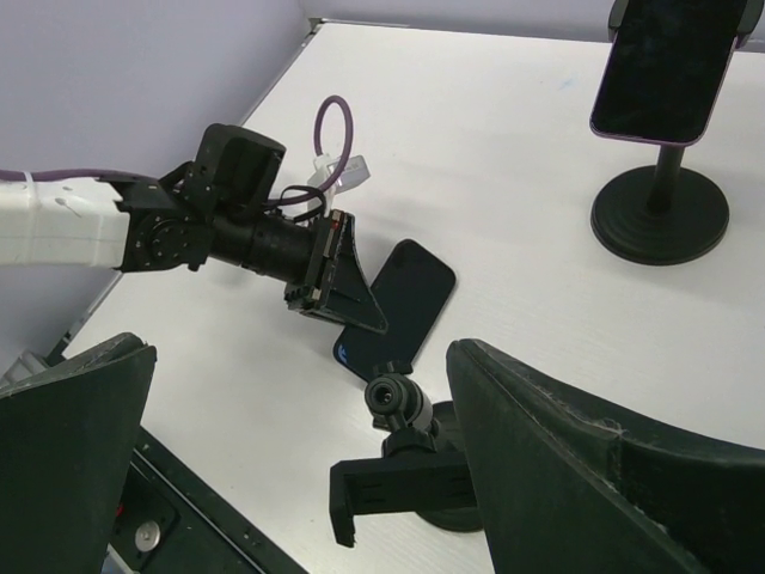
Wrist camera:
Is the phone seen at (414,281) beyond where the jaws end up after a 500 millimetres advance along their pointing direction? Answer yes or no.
No.
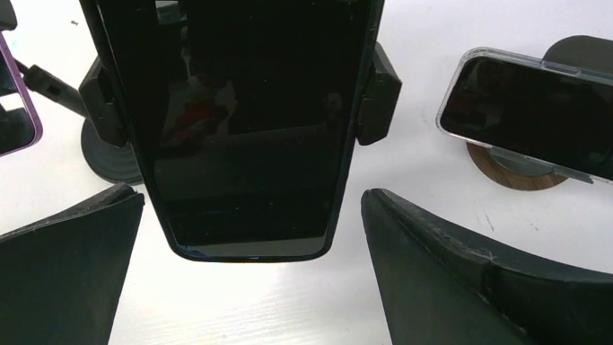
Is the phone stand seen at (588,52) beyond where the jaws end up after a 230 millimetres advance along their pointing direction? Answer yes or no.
No.
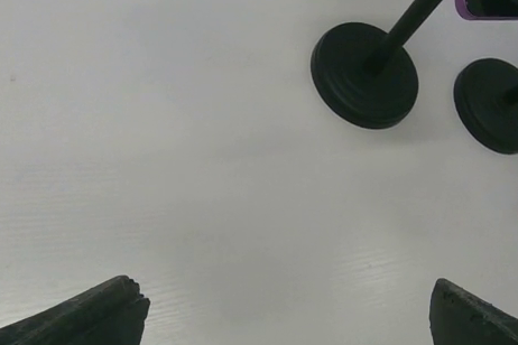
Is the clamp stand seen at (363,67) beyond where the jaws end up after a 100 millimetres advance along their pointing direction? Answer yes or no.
Yes.
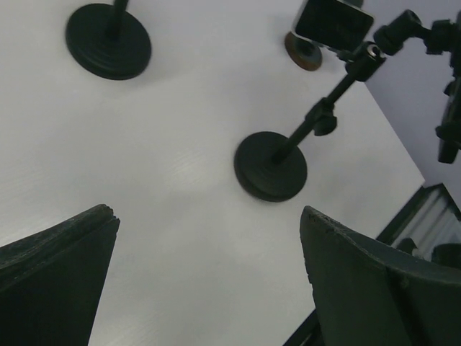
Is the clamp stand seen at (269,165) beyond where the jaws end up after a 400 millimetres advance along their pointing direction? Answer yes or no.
No.
